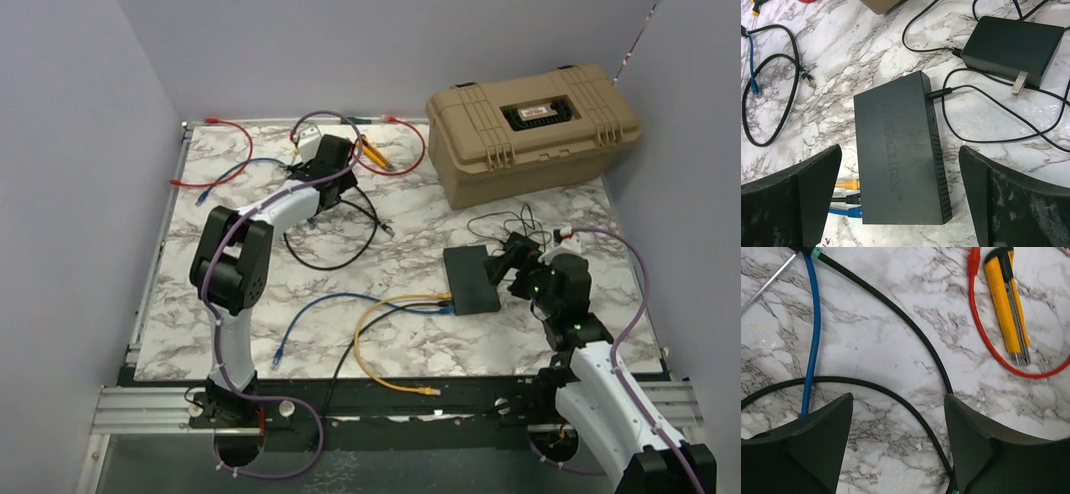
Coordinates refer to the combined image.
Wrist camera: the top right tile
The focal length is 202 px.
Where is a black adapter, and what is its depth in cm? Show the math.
Location: (1011, 46)
Edges: (973, 30), (1048, 66)
Span in pixels = sqrt((1048 - 973)^2 + (66 - 30)^2) = 83 px
Physical span ≈ 7.3 cm
Distance from the camera = focal length * physical span / span in pixels = 202 * 7.3 / 83 = 17.8 cm
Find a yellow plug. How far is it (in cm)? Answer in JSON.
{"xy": [846, 183], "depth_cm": 26.1}
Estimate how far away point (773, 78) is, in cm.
43.2
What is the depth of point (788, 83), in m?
0.398
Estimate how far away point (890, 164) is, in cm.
22.2
